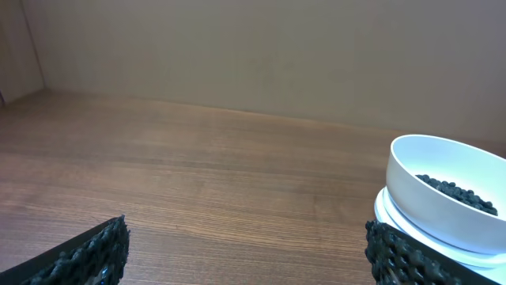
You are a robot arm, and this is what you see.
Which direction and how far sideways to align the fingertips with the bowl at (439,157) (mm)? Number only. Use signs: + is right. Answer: 263
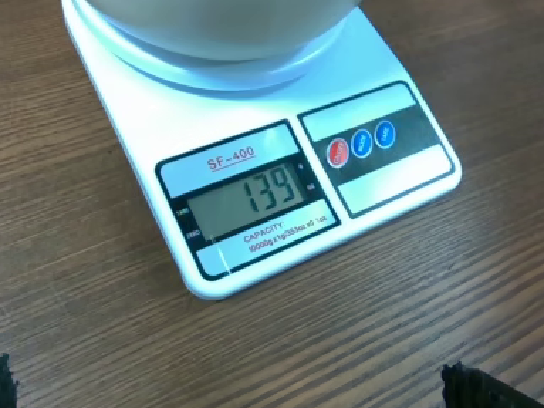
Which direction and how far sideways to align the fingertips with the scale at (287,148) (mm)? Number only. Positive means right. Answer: 22
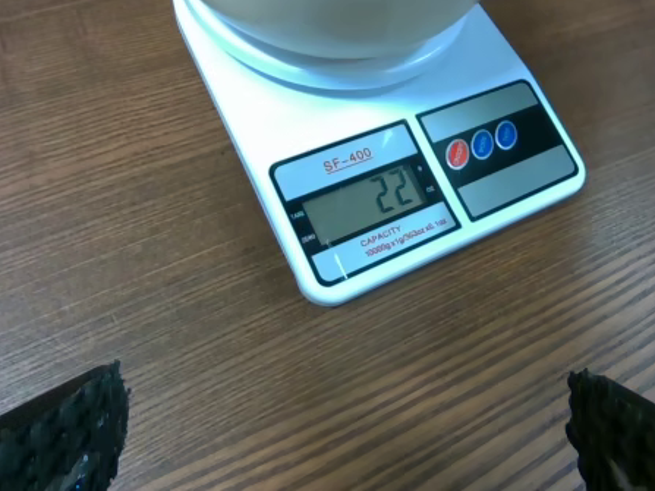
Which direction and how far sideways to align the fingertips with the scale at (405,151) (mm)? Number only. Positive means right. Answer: 21
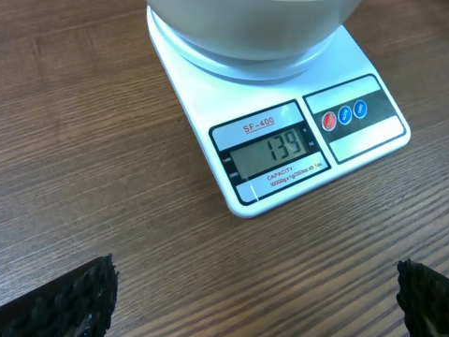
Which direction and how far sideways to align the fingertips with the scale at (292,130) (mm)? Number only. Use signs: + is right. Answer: 19
